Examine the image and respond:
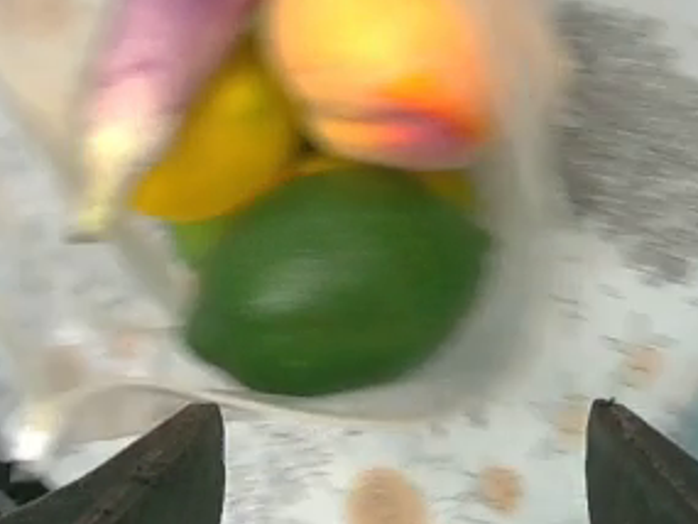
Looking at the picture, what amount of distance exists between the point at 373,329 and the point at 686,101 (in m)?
0.159

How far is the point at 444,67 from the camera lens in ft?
0.840

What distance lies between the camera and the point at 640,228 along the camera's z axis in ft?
1.138

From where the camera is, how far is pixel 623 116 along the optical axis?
351 mm

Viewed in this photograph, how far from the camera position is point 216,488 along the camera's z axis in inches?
5.64

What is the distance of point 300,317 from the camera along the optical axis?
254mm

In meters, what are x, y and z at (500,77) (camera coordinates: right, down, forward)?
(0.042, -0.051, 0.266)

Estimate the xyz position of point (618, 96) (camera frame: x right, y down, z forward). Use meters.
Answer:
(0.100, -0.061, 0.352)

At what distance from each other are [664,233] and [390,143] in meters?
0.127

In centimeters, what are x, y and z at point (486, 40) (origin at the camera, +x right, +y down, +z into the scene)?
(3.7, -5.9, 26.0)

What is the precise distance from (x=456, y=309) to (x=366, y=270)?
0.032 m

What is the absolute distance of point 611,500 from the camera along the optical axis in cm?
12.8

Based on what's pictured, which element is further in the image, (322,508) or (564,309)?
(322,508)

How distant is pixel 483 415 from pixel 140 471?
0.930 feet

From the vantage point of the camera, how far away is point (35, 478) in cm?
54.8

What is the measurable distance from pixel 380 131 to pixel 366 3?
0.034m

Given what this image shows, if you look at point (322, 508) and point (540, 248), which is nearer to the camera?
point (540, 248)

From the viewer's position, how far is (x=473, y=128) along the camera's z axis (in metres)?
0.266

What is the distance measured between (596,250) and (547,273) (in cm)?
2.1

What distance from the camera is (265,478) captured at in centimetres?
44.9
